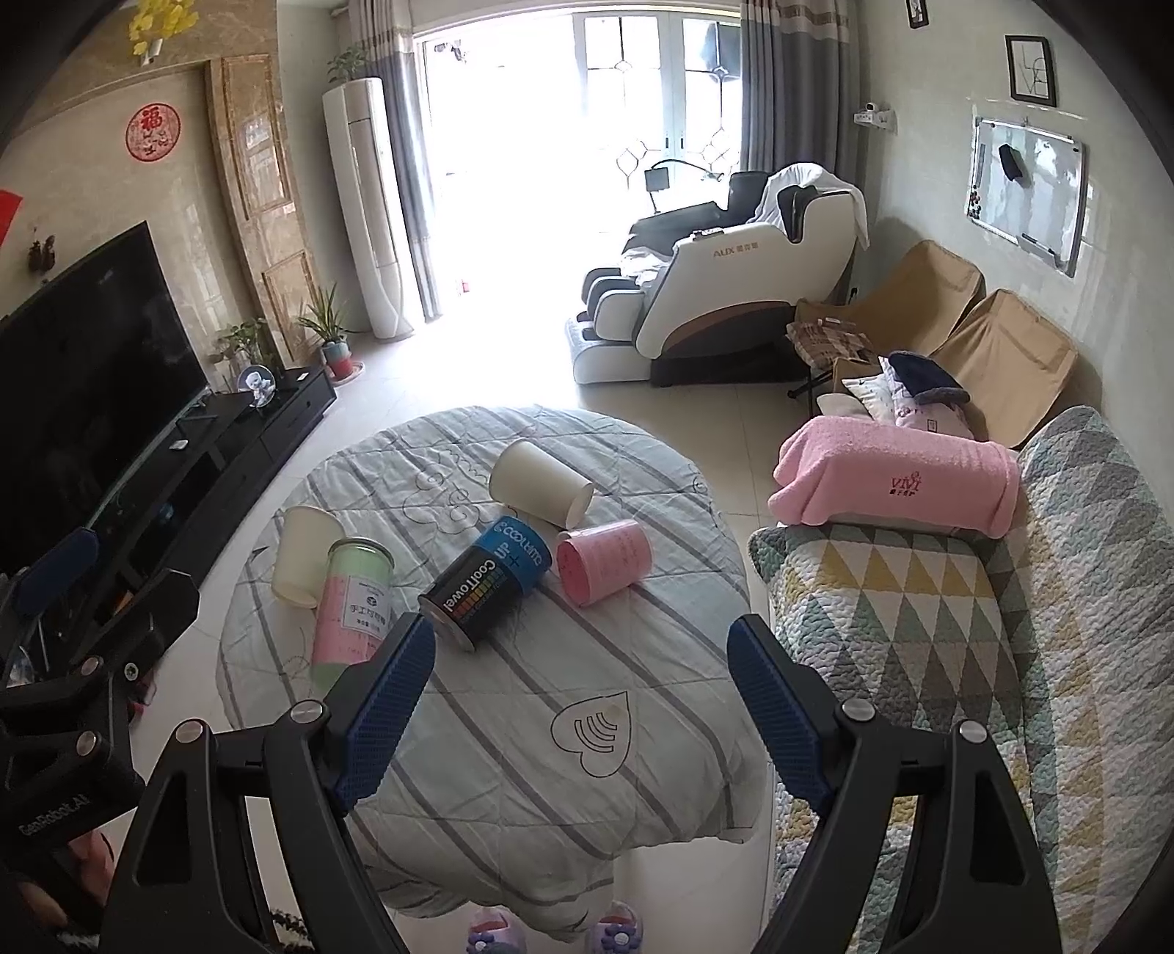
Would the can at pixel 485,580 make it through a 2.8cm-wide passage? Reply YES or NO.
NO
Can you see whether the can at pixel 485,580 or the pink towel at pixel 896,485 is farther from the camera?
pink towel
Please tell me the depth of the triangle-pattern quilt at pixel 954,624 as seen from the camera. I need it in cm.
66
